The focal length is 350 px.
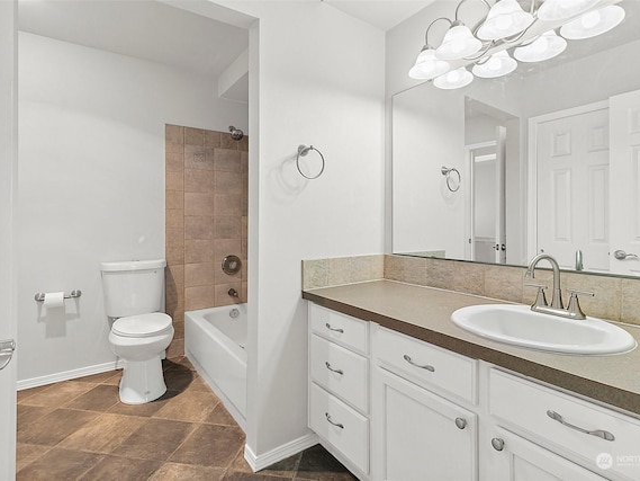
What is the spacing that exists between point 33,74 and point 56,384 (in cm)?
218

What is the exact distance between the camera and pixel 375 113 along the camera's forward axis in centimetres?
218

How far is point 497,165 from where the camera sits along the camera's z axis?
1.69m

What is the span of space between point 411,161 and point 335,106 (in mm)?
552

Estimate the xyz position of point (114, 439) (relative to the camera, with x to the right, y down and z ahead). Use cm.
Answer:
(-112, 109, 193)

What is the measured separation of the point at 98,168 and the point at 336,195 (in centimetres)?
192

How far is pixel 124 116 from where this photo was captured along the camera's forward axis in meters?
2.75

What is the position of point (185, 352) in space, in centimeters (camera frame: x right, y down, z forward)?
(-117, 97, 307)

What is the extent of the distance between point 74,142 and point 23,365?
1618 mm

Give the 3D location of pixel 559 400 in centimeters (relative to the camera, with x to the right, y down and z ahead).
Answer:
(60, 40, 88)

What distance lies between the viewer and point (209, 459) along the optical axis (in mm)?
1785

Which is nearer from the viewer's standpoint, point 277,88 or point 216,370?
point 277,88

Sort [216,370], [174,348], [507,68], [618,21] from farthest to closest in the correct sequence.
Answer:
[174,348] > [216,370] > [507,68] > [618,21]

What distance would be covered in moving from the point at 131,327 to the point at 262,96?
5.68ft

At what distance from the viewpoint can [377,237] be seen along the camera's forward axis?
7.24ft

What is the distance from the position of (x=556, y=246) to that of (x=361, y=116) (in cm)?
123

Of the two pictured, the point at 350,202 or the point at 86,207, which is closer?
the point at 350,202

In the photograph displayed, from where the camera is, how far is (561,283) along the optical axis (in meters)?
1.43

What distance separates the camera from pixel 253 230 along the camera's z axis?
1750mm

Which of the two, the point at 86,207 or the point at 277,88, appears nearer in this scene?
the point at 277,88

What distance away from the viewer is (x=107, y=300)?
265 cm

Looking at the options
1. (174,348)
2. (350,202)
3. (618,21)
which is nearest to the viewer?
(618,21)

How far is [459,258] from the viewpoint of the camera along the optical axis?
1.86 metres
